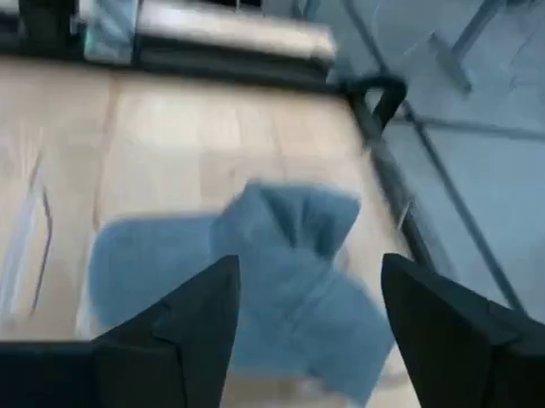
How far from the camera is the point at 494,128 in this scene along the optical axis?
2291 mm

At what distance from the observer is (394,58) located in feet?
8.200

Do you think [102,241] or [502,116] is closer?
[102,241]

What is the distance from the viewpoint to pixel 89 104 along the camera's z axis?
1.240 ft

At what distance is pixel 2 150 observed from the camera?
0.320 metres

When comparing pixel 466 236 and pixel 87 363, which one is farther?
pixel 466 236

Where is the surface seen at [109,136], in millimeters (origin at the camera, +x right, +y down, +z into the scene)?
(-161, -67, 360)

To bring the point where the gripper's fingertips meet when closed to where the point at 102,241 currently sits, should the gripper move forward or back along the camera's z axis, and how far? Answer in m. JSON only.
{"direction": "forward", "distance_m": 0.118}

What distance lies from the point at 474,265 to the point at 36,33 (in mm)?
1702

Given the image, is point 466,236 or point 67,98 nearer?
point 67,98

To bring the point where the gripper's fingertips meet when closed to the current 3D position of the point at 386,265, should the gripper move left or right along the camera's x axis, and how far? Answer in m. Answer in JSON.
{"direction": "right", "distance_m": 0.021}

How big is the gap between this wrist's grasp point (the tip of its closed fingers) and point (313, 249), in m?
0.175

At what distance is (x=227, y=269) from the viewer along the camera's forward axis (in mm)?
92

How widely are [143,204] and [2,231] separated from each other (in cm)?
10.6

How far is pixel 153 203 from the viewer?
0.329 meters

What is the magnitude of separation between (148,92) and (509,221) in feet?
6.335

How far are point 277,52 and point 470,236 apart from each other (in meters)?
1.523

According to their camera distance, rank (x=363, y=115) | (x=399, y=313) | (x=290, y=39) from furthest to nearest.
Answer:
(x=290, y=39)
(x=363, y=115)
(x=399, y=313)

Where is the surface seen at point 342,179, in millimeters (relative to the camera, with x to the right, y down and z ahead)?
(78, -27, 410)

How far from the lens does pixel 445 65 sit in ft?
8.674

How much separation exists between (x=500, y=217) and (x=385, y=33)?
1.615 m

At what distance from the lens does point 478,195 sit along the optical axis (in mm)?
1866

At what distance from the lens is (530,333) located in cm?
6.0

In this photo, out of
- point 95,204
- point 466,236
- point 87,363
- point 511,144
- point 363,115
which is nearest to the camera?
point 87,363

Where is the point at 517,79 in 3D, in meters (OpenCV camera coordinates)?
(1.892, -0.962, 2.802)

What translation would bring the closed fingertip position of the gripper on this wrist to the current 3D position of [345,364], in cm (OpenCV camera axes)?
(2.6, 6.2, 7.5)

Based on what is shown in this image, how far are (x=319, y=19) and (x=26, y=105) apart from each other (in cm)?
255.0
